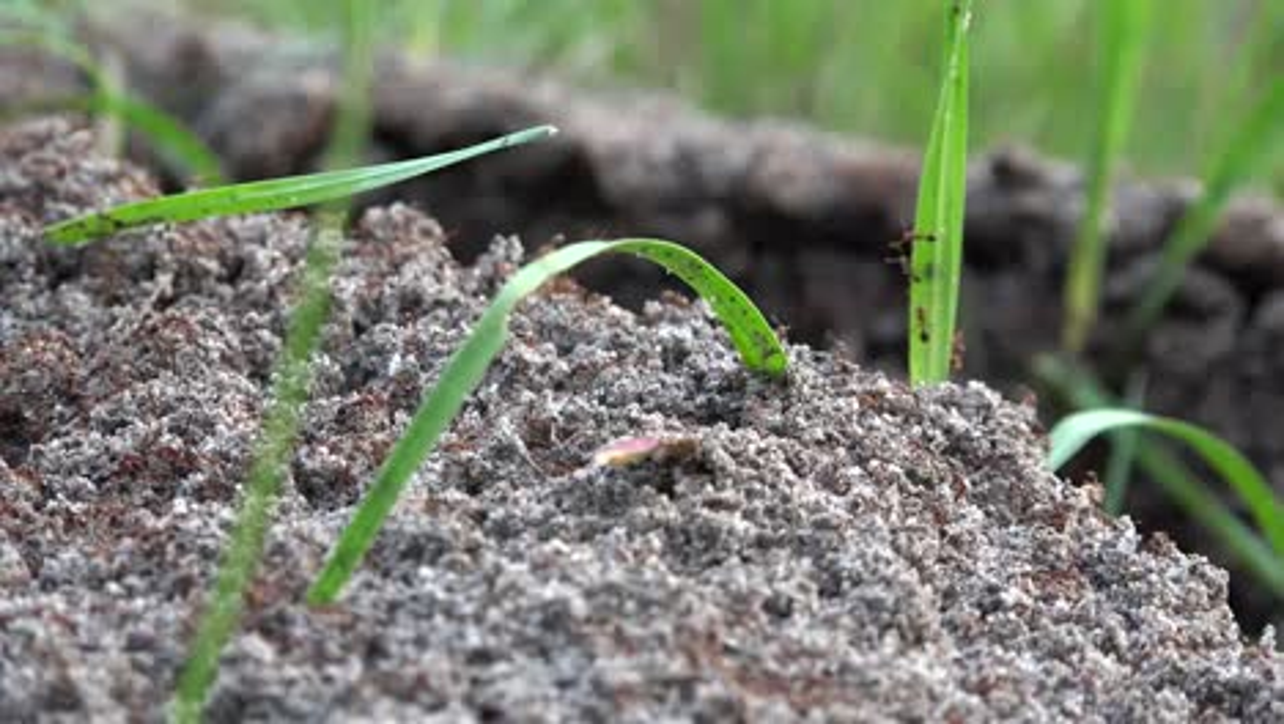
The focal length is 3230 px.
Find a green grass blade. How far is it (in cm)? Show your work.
Pixel: (270, 193)
Opposite edges: (45, 231), (550, 133)
Size in the image = √((550 - 45)² + (231 - 133)²) = 514 px
True size ≈ 7.6 cm
Depth = focal length × true size / size in the image = 3230 × 7.6 / 514 = 47.8 cm
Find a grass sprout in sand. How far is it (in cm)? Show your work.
Pixel: (484, 355)
Opposite edges: (308, 596), (709, 267)
Size in the image = √((709 - 308)² + (596 - 267)²) = 519 px
True size ≈ 6.9 cm
Depth = focal length × true size / size in the image = 3230 × 6.9 / 519 = 42.9 cm
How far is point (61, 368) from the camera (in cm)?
51.5
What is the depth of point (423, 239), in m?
0.565
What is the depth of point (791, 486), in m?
0.460
